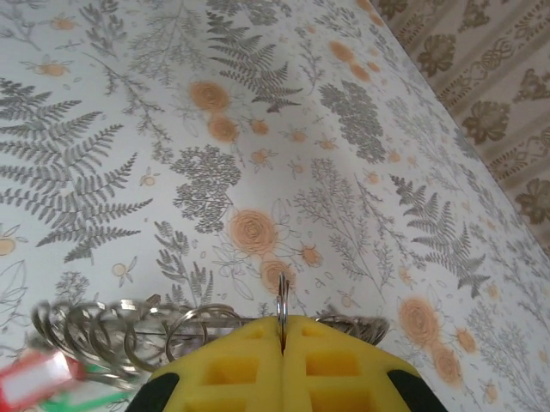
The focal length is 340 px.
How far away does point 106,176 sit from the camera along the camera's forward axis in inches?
9.84

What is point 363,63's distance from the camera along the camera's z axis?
485 mm

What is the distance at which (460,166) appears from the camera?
0.46 metres

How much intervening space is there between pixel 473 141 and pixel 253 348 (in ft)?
1.88

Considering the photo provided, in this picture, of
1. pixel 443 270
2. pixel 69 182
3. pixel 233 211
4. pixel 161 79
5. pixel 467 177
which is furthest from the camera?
pixel 467 177

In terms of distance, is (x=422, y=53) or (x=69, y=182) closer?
(x=69, y=182)

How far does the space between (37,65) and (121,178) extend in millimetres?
122

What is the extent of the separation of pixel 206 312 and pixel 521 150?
0.50m

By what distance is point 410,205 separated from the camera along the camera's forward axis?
1.235ft

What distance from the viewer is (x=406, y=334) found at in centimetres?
29.3

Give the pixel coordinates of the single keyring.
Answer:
(130,333)

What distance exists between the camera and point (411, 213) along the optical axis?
0.37 metres

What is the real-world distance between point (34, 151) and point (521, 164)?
0.58m

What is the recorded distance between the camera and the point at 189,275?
0.24 m

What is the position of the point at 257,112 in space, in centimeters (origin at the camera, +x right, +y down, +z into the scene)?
(-2.1, -9.7, 34.7)

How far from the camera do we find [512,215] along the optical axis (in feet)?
1.50

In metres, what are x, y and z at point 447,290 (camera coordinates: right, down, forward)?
(0.172, 0.086, 0.338)

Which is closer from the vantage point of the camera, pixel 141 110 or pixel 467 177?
pixel 141 110
